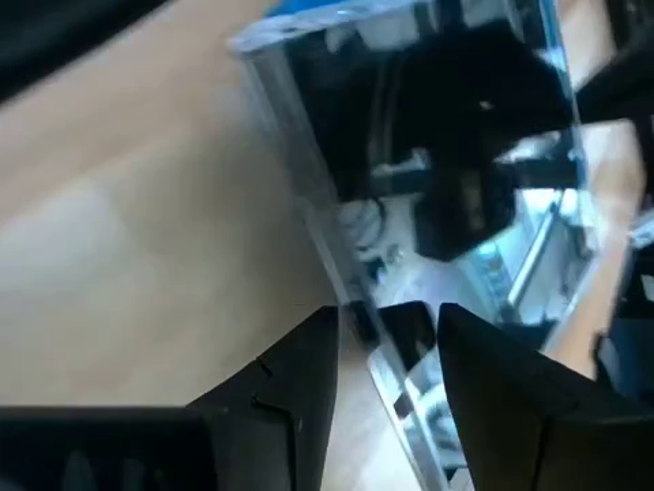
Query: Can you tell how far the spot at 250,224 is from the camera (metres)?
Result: 0.136
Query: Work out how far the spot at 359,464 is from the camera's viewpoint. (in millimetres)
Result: 160
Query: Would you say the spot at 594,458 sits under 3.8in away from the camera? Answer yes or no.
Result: yes
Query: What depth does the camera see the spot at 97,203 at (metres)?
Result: 0.108
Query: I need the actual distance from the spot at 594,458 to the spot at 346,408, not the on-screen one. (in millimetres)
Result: 118
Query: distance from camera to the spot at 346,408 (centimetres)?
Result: 15.7
